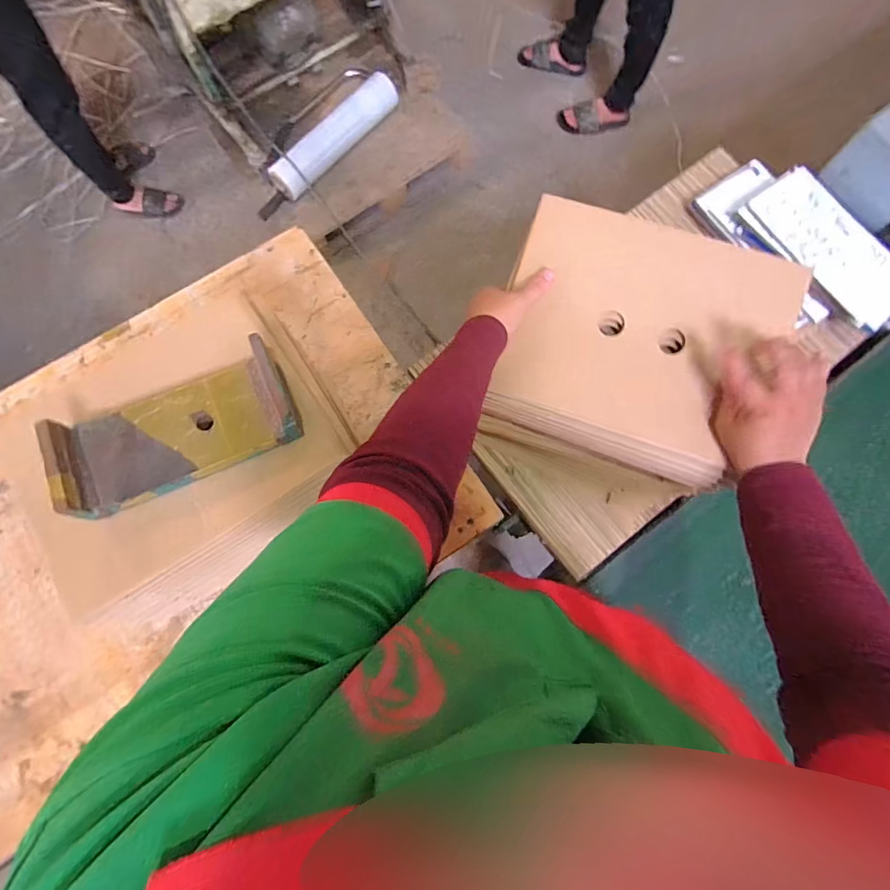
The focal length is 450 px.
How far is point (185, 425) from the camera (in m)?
0.435
